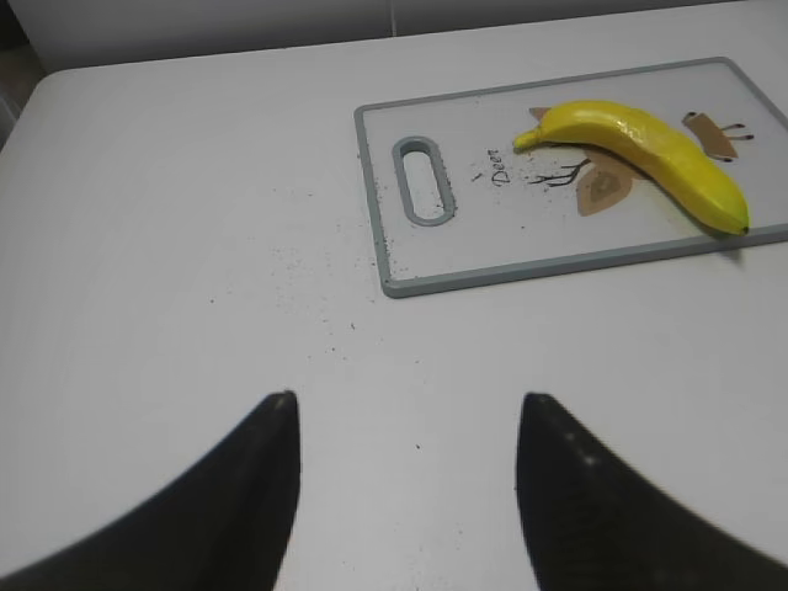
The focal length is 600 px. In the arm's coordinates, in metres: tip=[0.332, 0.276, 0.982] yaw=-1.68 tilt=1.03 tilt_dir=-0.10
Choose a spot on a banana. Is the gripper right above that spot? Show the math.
Banana: at (633, 134)
Going straight down, the gripper lands: below the picture
Error right in the picture: about 0.174 m
Error up in the picture: about 0.331 m
Picture right, in the arm's axes = (cos(yaw), sin(yaw)) = (cos(-1.68), sin(-1.68)) = (-0.109, -0.994)
Picture up, in the arm's axes = (-sin(yaw), cos(yaw)) = (0.994, -0.109)
Move = error right * picture right + error up * picture up = 0.174 * (-0.109, -0.994) + 0.331 * (0.994, -0.109) = (0.310, -0.209) m
Goal = tip + move = (0.332, 0.276) + (0.310, -0.209) = (0.642, 0.067) m
Distance to move = sqrt(0.310^2 + (-0.209)^2) = 0.374 m
Lined up (within 0.02 m)? 0.374 >= 0.02, so no
